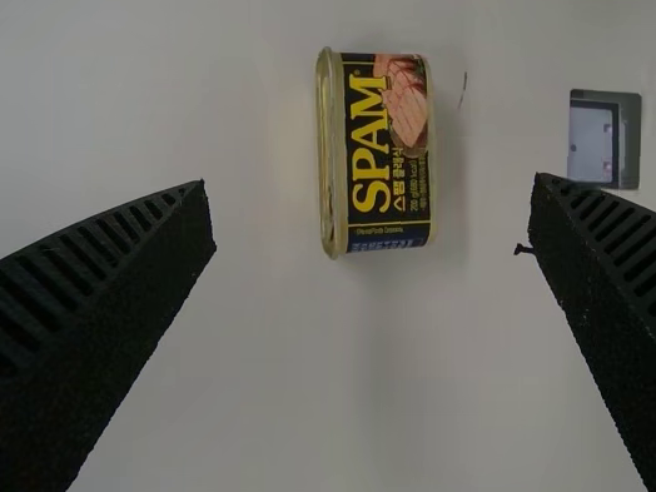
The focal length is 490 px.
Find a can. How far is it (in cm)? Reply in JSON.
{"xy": [377, 159], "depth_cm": 22.9}
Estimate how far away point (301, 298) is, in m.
0.28
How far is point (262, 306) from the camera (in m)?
0.27
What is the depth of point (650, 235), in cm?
9.1
